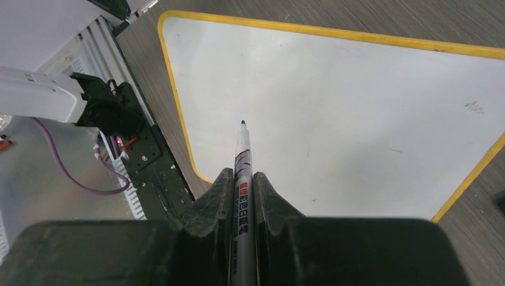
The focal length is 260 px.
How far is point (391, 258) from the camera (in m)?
0.032
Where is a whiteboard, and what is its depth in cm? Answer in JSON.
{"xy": [374, 117], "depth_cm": 24.5}
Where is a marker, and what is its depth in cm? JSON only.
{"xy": [242, 270], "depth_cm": 8.7}
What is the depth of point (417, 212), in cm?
28.9
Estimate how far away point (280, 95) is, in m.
0.279
